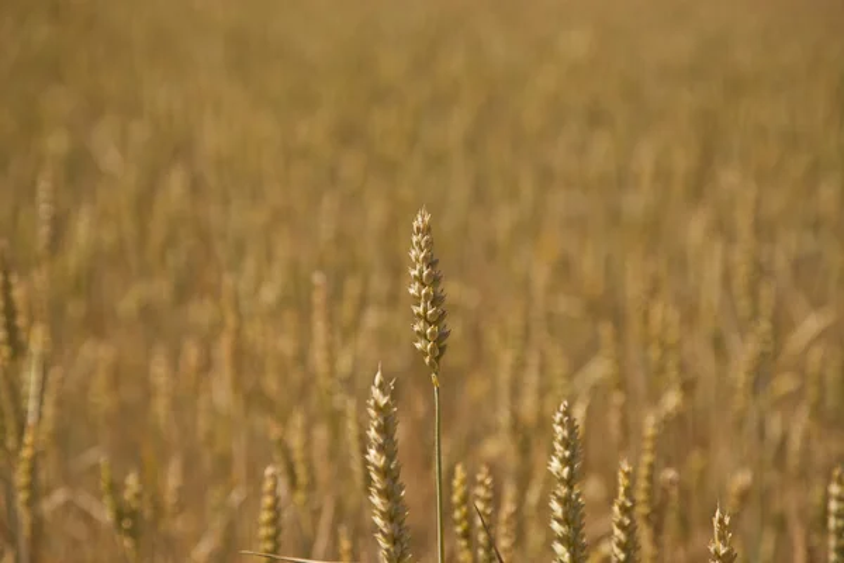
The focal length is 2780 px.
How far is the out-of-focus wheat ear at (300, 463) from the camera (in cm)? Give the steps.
Endpoints: (296, 408), (304, 505)
Real size ≈ 5.5 cm
Apparent size = √((304 - 296)² + (505 - 408)²) = 97 px
Distance = focal length × real size / apparent size = 2780 × 5.5 / 97 = 157.6 cm
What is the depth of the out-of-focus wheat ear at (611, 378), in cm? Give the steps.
Endpoints: (606, 321), (622, 450)
Real size ≈ 8.0 cm
Apparent size = √((622 - 606)² + (450 - 321)²) = 130 px
Distance = focal length × real size / apparent size = 2780 × 8.0 / 130 = 171.1 cm
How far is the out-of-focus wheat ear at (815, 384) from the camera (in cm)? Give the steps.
Endpoints: (815, 345), (813, 424)
Real size ≈ 5.2 cm
Apparent size = √((815 - 813)² + (424 - 345)²) = 79 px
Distance = focal length × real size / apparent size = 2780 × 5.2 / 79 = 183.0 cm
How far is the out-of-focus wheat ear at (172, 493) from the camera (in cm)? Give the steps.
Endpoints: (176, 454), (169, 533)
Real size ≈ 4.6 cm
Apparent size = √((176 - 169)² + (533 - 454)²) = 79 px
Distance = focal length × real size / apparent size = 2780 × 4.6 / 79 = 161.9 cm
